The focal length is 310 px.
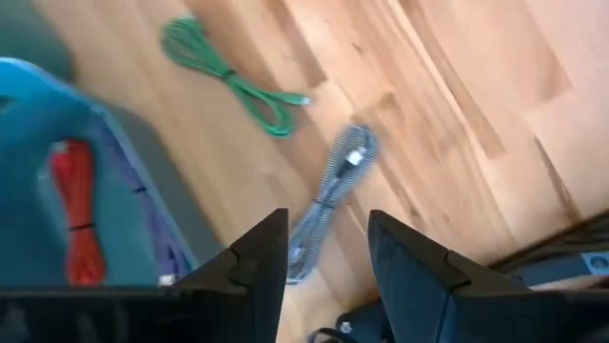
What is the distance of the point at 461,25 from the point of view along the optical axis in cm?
27.3

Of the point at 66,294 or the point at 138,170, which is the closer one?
the point at 66,294

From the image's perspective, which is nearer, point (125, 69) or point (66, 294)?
point (66, 294)

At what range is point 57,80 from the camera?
214 mm

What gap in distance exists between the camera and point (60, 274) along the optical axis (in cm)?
31.9

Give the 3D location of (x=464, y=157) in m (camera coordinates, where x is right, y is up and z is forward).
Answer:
(0.144, 0.015, 0.280)

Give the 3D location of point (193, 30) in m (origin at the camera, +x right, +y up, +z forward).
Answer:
(-0.111, 0.142, 0.301)

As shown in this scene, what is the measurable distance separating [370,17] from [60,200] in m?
0.377

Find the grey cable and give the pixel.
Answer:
(327, 194)

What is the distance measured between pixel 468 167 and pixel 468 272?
24.7 centimetres

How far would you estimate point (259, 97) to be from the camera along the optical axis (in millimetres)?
293

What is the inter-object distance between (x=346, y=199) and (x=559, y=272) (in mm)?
182

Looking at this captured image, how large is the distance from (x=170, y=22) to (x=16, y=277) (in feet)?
0.937

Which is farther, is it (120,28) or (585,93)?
(120,28)

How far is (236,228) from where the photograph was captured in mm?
315

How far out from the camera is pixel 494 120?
0.901ft

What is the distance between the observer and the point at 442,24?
27.5 centimetres

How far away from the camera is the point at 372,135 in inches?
11.21
